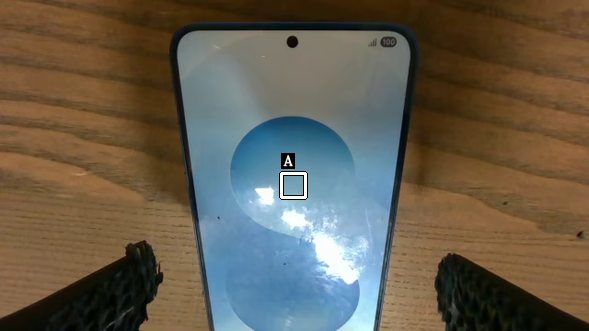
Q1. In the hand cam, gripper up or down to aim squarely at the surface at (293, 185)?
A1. up

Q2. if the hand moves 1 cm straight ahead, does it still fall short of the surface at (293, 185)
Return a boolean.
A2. true

